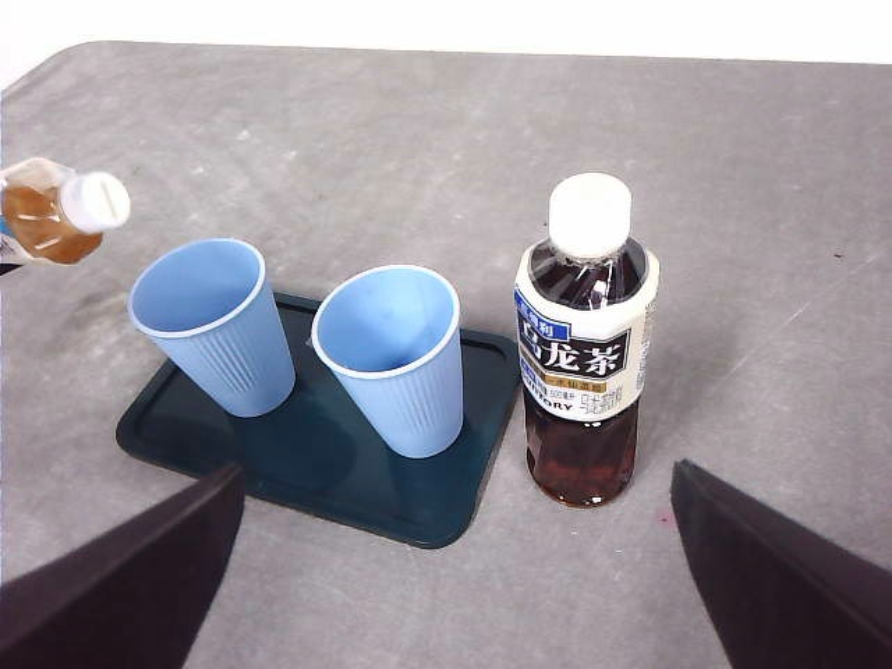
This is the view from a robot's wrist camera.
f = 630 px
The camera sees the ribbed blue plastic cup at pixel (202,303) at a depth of 0.420 meters.
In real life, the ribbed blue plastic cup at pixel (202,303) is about 0.118 meters long.
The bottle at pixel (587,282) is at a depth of 0.247 meters.
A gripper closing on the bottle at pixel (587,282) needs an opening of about 0.055 meters.
